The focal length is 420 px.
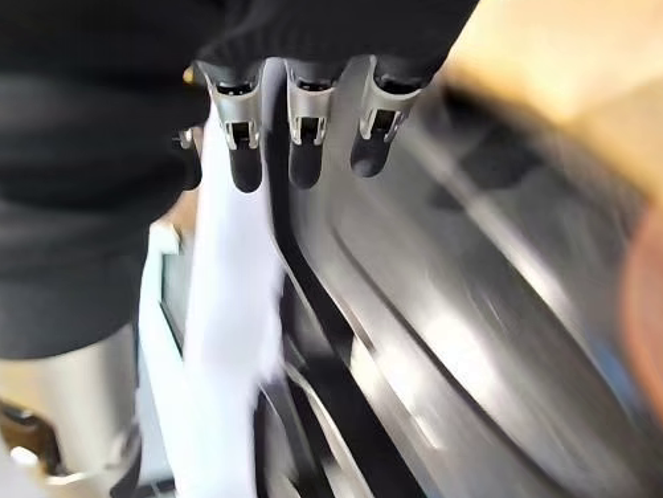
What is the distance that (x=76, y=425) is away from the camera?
7.1 centimetres

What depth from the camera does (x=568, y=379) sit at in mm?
180

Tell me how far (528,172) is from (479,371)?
0.096 metres

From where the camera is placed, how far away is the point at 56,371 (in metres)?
0.064

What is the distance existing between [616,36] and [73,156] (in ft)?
0.566

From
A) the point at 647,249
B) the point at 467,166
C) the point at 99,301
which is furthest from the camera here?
the point at 467,166

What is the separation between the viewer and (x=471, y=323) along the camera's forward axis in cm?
21.1

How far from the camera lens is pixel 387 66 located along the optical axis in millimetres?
109

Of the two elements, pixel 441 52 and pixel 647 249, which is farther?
pixel 647 249

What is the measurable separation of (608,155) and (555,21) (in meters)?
0.053

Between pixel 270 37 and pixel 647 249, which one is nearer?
pixel 270 37

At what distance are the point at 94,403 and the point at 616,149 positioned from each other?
175 mm

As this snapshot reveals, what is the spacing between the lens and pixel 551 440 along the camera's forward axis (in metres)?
0.189

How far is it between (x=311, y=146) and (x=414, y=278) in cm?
10.6

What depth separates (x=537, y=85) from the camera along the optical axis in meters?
0.172

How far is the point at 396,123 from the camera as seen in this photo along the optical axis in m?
0.141

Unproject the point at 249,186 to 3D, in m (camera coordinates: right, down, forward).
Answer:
(-0.034, -0.026, 0.171)

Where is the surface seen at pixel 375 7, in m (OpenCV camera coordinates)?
(0.007, -0.040, 0.070)

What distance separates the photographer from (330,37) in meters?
0.076

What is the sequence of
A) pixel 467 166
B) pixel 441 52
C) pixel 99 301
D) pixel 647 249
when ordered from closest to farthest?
pixel 99 301
pixel 441 52
pixel 647 249
pixel 467 166

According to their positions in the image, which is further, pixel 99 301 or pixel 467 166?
pixel 467 166

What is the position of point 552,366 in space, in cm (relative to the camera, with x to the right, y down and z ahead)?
(9.1, 4.9, 18.4)
